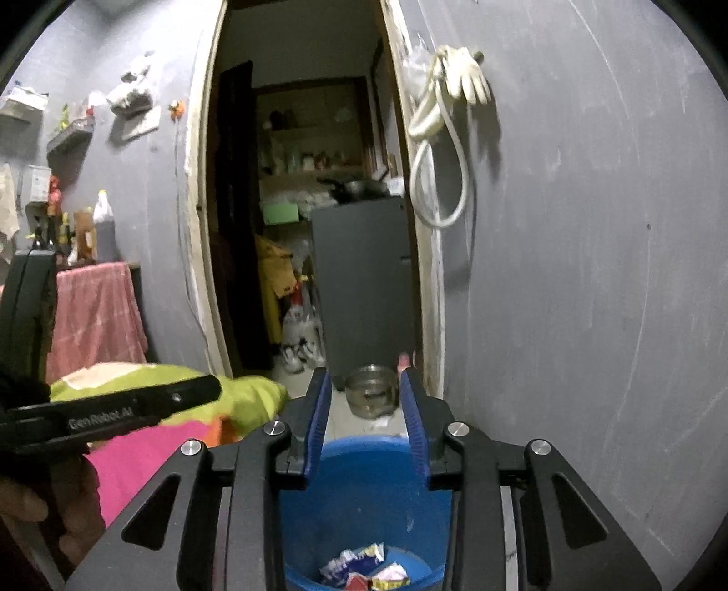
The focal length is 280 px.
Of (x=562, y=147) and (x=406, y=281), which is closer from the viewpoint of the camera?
(x=562, y=147)

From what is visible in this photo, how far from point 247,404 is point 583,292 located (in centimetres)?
54.6

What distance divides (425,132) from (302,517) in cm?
85.9

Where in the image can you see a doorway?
[310,227]

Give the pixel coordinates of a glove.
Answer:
(462, 70)

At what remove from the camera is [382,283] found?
1191 mm

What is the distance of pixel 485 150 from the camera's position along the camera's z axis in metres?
0.598

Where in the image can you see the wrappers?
[369,568]

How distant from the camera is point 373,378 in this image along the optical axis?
112.7 centimetres

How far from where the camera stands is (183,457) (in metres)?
0.060

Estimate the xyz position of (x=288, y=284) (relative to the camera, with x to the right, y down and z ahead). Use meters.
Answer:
(-0.453, -0.117, 1.709)

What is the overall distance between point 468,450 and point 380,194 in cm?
138.0

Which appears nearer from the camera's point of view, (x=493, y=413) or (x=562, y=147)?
(x=562, y=147)

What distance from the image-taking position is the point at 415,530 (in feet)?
1.145

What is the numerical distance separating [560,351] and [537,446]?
0.512m

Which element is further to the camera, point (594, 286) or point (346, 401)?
point (346, 401)

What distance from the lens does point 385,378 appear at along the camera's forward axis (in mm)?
1114

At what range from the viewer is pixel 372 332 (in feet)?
3.993

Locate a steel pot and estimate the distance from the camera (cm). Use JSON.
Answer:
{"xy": [371, 391], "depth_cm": 104.5}

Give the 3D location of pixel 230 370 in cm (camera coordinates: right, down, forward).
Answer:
(-44.3, 22.9, 86.1)

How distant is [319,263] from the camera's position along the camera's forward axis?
1.127m
